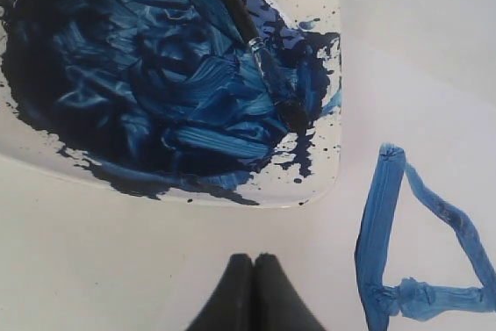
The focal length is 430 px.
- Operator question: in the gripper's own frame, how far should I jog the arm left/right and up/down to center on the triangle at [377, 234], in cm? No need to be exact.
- It's 9 centimetres right and 7 centimetres down.
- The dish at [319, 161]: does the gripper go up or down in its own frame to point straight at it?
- Go down.
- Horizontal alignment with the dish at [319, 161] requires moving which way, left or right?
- I'd say right.
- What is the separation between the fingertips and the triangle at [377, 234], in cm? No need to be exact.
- Something like 20 centimetres.
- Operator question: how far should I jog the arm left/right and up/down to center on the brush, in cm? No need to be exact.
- Go 0 centimetres left and 6 centimetres up.
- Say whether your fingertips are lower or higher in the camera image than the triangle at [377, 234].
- In the camera image, the fingertips appear lower than the triangle at [377, 234].
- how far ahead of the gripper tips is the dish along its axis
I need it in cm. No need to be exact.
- 17 centimetres along the approach axis.
